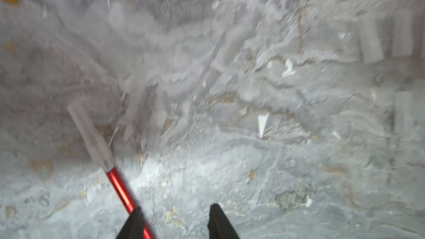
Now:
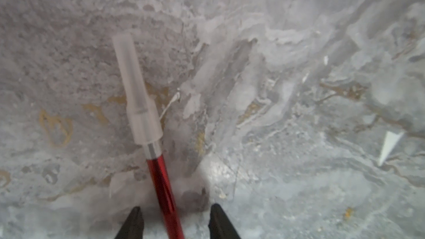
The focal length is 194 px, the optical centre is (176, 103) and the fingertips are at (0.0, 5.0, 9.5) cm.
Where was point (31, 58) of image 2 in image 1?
[18, 129]
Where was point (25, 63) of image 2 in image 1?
[15, 133]
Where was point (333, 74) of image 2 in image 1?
[211, 90]
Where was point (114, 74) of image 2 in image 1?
[73, 125]
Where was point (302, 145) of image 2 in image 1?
[206, 137]
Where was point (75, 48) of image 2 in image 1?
[46, 116]
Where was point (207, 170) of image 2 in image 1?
[149, 170]
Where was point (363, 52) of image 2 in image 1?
[225, 74]
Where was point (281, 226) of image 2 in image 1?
[210, 194]
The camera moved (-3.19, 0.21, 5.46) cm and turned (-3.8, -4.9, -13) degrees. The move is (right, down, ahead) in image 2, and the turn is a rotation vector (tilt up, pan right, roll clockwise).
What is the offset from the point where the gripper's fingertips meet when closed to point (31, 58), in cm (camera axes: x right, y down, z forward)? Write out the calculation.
Same point in image 1: (18, 129)
Lens distortion: small, but non-square pixels can throw off triangulation
Estimated depth: about 7.7 cm
Right of the camera = (x - centre x) * depth / focal length = (31 - 176) * 7.7 / 194 = -5.8 cm
Down from the camera = (y - centre y) * depth / focal length = (58 - 103) * 7.7 / 194 = -1.8 cm
From the fingertips = (right, down, depth) - fingertips = (-5.8, -1.8, 7.7) - (0.0, 5.0, 9.5) = (-5.8, -6.8, -1.8) cm
Would the fingertips close on that exact spot? no
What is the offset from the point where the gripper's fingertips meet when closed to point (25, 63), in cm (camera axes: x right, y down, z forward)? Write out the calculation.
Same point in image 1: (15, 133)
Lens distortion: small, but non-square pixels can throw off triangulation
Estimated depth: about 7.7 cm
Right of the camera = (x - centre x) * depth / focal length = (25 - 176) * 7.7 / 194 = -6.0 cm
Down from the camera = (y - centre y) * depth / focal length = (63 - 103) * 7.7 / 194 = -1.6 cm
From the fingertips = (right, down, depth) - fingertips = (-6.0, -1.6, 7.7) - (0.0, 5.0, 9.5) = (-6.0, -6.6, -1.8) cm
Would the fingertips close on that exact spot? no
